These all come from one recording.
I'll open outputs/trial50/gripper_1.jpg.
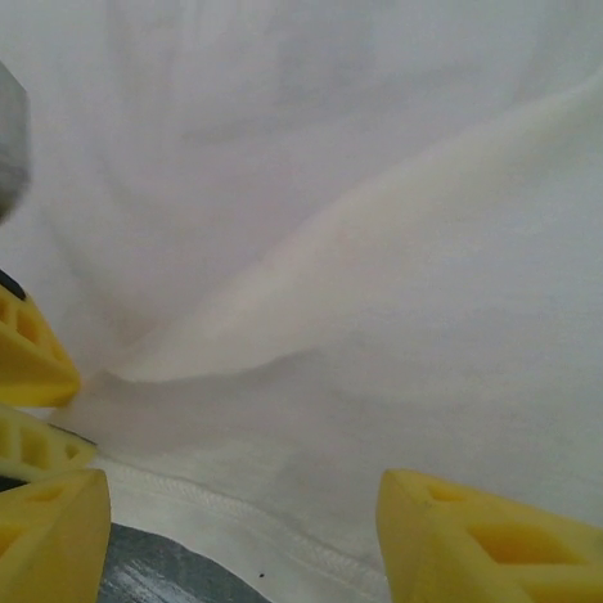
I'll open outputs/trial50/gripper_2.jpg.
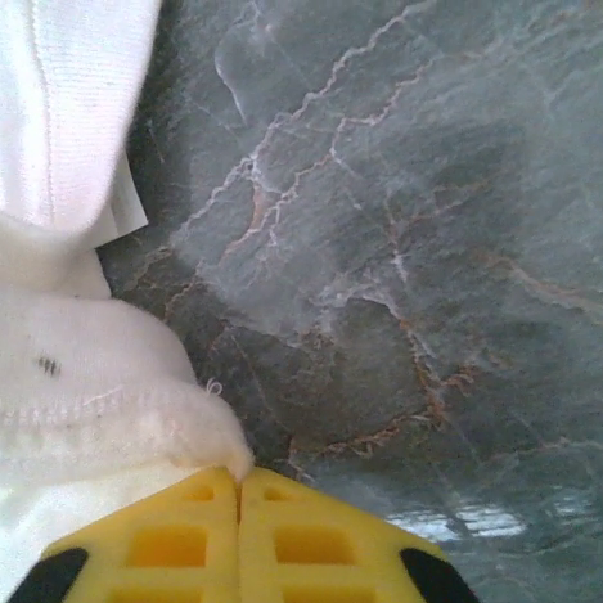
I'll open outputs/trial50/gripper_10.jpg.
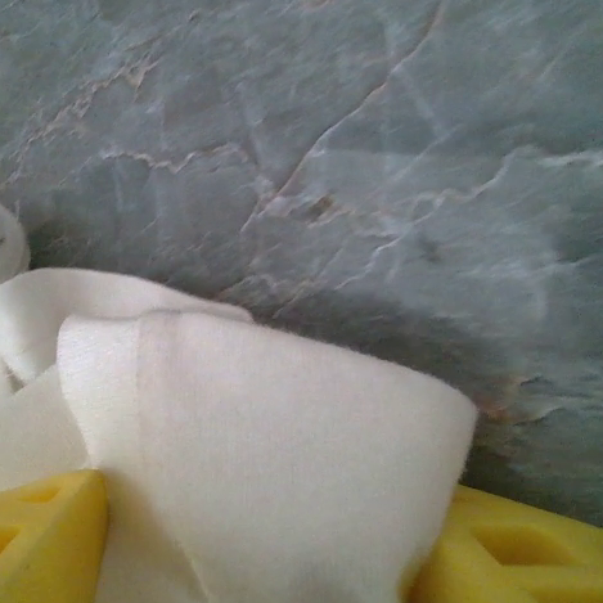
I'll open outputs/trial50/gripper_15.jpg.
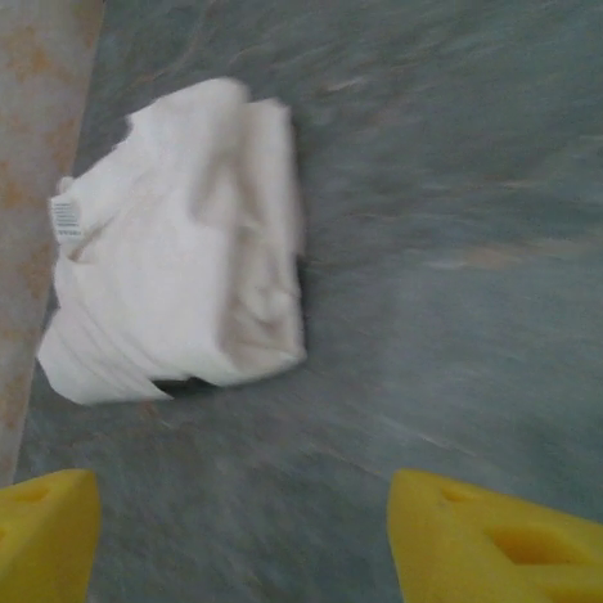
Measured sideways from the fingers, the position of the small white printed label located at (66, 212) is 11.2 centimeters left.
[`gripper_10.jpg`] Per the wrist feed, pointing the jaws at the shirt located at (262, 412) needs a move up.
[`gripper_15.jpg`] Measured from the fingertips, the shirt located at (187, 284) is 16.4 centimeters away.
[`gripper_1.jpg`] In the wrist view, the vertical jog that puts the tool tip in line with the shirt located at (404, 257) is 1.4 centimeters up.
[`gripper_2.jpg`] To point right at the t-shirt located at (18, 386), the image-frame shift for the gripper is up.
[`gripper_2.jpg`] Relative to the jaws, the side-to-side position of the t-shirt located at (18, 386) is 3.9 centimeters left.
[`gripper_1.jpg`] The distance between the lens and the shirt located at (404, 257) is 16.6 centimeters.
